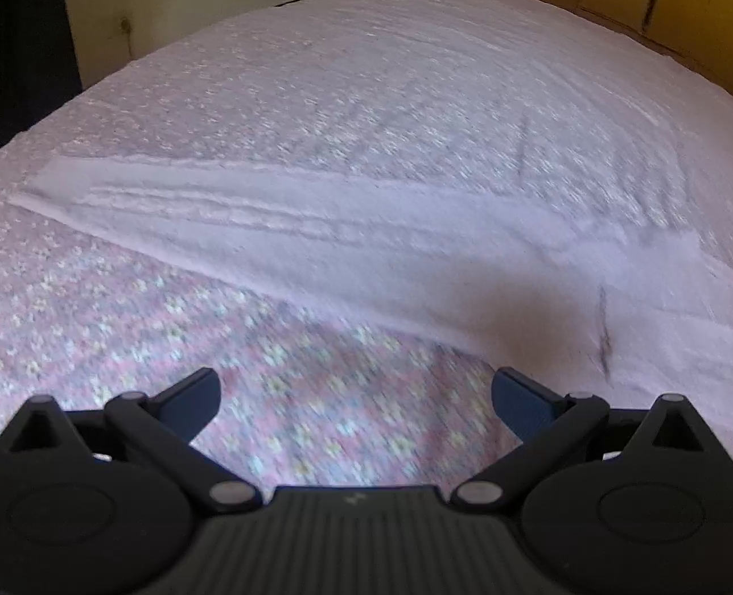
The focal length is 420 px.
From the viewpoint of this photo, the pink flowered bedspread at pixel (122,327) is 22.5 cm away.
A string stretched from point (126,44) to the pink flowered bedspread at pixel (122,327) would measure 165.2 cm.
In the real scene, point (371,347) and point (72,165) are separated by 32.4 cm, point to point.
